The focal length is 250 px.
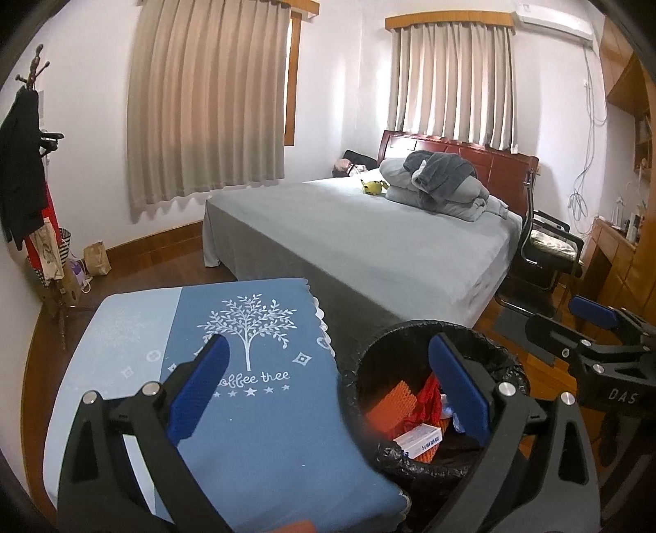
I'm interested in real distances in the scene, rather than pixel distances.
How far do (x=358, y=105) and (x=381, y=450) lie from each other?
3.48 metres

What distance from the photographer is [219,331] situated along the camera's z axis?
0.45 metres

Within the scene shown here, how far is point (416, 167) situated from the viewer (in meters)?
1.46

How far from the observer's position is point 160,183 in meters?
1.64

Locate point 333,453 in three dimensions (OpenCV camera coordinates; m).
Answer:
(0.004, 0.242, 0.266)

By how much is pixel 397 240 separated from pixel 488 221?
0.92 metres

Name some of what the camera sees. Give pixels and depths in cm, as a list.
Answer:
- blue cloth [263,410]: 31.7 cm

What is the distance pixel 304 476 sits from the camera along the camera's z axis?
233 mm

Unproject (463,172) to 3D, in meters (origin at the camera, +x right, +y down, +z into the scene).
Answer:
(0.838, -0.610, 1.345)

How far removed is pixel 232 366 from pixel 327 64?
10.532 feet

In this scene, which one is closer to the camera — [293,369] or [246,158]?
[293,369]

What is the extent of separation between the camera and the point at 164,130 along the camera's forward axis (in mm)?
1452

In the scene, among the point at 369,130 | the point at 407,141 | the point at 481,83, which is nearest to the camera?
the point at 481,83

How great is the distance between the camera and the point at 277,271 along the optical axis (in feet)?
3.53

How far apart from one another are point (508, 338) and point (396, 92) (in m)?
2.67

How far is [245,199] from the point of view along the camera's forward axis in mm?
1488

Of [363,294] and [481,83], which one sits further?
[481,83]

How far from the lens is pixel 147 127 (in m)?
1.33
